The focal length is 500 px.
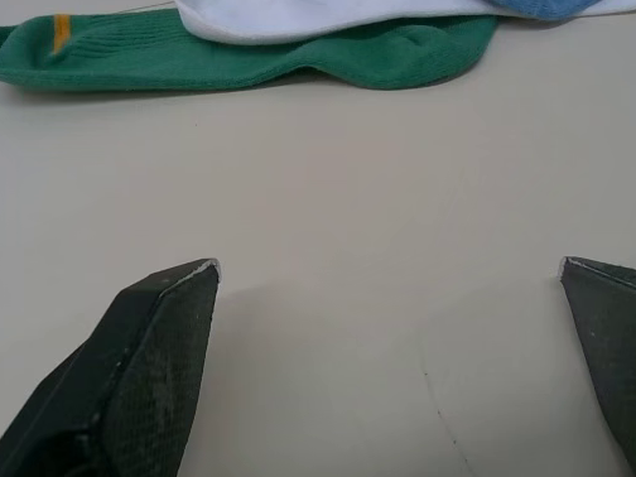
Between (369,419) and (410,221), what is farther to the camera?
(410,221)

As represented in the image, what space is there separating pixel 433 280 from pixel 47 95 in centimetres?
18.1

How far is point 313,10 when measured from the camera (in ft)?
0.694

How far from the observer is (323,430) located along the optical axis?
0.094 m

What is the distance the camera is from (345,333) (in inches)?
4.22

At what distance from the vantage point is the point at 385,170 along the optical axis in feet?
0.466

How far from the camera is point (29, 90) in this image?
215 mm

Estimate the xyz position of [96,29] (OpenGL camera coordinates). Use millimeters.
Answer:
(-99, 93, -226)

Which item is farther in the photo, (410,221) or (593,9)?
(593,9)

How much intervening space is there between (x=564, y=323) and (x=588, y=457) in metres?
0.027

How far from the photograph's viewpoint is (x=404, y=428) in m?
0.092

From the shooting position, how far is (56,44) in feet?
0.723

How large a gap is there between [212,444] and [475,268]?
0.216ft

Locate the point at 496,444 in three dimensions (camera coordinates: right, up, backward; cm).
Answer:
(3.1, -3.6, -8.7)

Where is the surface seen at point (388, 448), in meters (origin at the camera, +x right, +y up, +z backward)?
(0.013, -0.038, -0.090)

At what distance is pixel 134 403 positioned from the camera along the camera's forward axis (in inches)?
2.54

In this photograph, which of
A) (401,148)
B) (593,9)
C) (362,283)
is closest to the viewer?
(362,283)

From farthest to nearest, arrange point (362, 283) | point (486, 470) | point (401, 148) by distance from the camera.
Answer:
1. point (401, 148)
2. point (362, 283)
3. point (486, 470)

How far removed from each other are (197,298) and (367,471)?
0.140 feet

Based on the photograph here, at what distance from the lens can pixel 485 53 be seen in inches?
7.11

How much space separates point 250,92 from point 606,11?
141mm

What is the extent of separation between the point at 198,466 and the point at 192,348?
2.3 cm

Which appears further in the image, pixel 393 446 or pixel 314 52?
pixel 314 52
